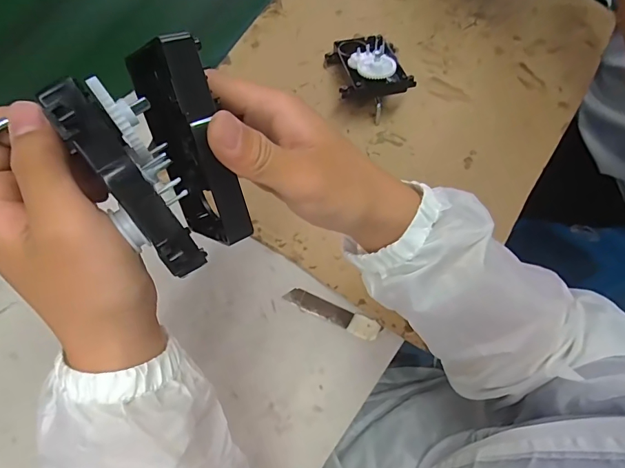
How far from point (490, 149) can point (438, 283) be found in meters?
0.286

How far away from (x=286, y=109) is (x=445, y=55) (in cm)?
39.0

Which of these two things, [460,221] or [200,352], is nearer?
[460,221]

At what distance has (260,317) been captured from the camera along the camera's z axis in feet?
1.390

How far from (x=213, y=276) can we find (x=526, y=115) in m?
0.410

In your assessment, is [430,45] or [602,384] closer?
[602,384]

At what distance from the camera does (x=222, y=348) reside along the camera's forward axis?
41.1cm

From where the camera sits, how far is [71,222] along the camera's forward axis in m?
0.178

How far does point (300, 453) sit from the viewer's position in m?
0.386

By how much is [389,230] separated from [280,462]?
0.251m

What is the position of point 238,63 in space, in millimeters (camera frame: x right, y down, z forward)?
(-90, -206, 516)

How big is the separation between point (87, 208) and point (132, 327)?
62 millimetres

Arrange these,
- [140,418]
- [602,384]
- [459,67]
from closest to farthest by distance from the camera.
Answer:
1. [140,418]
2. [602,384]
3. [459,67]

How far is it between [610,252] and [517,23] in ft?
1.577

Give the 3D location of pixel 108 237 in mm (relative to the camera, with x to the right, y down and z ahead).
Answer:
(-90, 1, 189)

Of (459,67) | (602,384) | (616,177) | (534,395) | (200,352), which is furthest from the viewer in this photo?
(616,177)

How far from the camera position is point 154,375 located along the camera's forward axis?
22.3cm

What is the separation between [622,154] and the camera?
2.047 feet

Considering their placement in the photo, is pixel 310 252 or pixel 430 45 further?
pixel 430 45

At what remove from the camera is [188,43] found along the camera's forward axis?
0.192 metres

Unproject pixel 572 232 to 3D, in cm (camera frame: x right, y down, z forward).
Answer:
(49.8, -0.2, 81.8)

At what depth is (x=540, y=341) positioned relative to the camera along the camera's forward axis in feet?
1.005

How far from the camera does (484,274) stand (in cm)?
27.6
